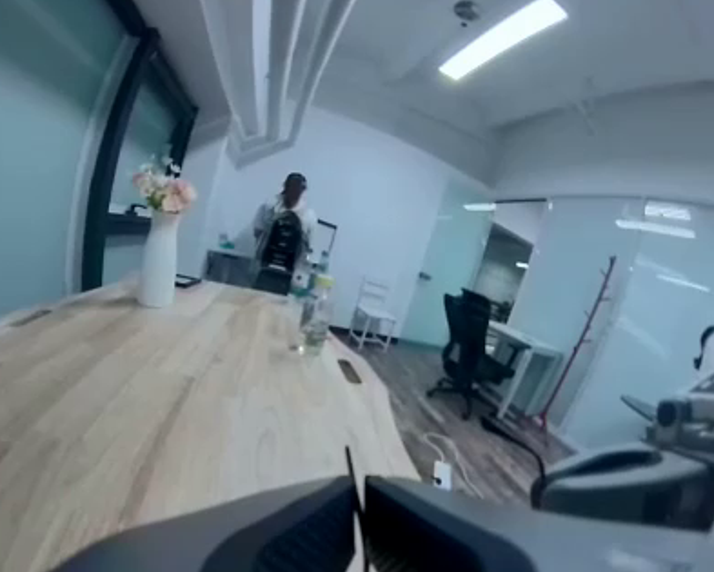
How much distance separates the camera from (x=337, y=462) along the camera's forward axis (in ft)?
0.865

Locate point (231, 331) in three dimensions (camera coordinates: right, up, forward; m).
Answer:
(-0.285, -0.095, 0.591)

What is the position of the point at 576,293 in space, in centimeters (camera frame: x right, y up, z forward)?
(233.5, 2.7, 253.7)

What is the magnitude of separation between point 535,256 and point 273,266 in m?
3.090

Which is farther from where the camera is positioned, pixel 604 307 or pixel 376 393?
pixel 604 307

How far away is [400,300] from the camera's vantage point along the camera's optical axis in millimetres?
4058

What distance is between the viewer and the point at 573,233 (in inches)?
108.36

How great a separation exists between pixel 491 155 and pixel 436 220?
1474 mm

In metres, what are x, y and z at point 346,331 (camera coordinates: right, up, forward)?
(-0.153, -0.633, 3.849)

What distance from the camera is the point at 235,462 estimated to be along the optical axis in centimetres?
22.3

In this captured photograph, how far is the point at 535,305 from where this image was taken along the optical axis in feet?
10.006

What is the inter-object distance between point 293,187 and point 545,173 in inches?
126.01

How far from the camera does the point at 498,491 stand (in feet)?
4.206

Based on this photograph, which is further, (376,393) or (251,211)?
(251,211)

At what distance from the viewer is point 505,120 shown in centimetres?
362.5

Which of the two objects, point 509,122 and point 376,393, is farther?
point 509,122

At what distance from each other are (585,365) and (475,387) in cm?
122.8

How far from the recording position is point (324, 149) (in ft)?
10.531

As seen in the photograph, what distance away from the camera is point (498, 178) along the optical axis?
4.136 meters

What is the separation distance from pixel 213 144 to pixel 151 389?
6.737 ft

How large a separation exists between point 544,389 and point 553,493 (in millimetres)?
3302

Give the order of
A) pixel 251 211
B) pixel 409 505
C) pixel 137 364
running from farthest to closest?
1. pixel 251 211
2. pixel 137 364
3. pixel 409 505

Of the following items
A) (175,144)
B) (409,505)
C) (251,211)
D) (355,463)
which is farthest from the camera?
(251,211)
